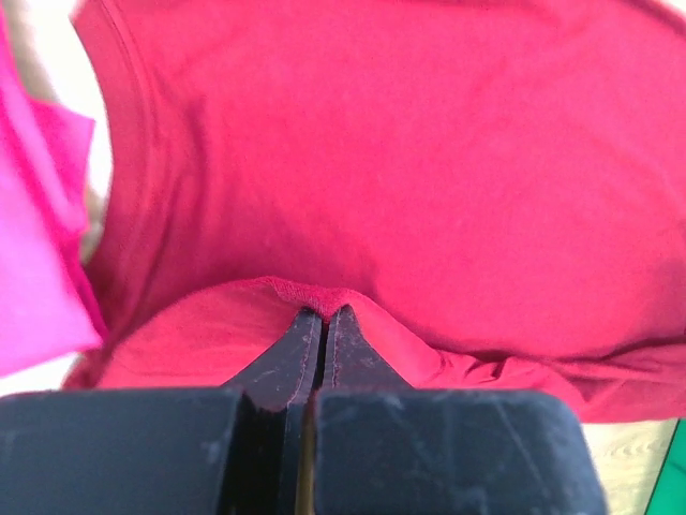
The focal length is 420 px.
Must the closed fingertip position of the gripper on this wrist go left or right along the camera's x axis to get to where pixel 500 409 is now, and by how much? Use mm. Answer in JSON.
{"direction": "right", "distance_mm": 18}

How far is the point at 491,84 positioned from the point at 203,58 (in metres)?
0.198

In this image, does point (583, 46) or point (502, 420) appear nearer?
point (502, 420)

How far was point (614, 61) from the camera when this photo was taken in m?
0.335

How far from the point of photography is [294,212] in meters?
0.276

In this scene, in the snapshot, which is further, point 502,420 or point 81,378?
point 81,378

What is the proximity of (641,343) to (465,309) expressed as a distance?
20.6cm

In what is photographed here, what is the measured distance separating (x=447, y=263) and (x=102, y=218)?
219 mm

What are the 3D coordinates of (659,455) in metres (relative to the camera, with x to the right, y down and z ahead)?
(0.385, 0.235, 0.509)

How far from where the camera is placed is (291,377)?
81 millimetres

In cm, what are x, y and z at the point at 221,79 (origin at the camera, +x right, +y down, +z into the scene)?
(-7.2, -10.7, 24.2)

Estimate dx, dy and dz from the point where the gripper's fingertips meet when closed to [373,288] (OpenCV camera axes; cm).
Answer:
(2.4, 0.0, 13.4)

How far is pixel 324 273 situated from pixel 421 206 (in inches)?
3.20

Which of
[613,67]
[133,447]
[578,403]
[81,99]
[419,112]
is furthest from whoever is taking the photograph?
[578,403]

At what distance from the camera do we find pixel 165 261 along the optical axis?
10.15 inches

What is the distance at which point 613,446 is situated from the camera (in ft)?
1.544

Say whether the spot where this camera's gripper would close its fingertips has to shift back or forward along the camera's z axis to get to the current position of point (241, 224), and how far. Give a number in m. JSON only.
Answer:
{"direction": "forward", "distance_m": 0.118}

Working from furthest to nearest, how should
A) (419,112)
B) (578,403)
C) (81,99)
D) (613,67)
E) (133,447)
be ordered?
(578,403), (613,67), (419,112), (81,99), (133,447)

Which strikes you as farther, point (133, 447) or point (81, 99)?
point (81, 99)

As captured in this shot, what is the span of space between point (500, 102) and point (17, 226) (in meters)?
0.305

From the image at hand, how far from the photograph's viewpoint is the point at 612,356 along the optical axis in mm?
383

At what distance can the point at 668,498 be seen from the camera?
508 millimetres

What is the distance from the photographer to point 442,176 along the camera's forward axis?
30.3 centimetres

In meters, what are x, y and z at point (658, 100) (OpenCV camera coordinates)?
(0.272, -0.142, 0.361)

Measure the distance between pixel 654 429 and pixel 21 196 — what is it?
635mm

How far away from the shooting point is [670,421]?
1.633 ft

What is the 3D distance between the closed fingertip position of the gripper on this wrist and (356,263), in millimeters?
131
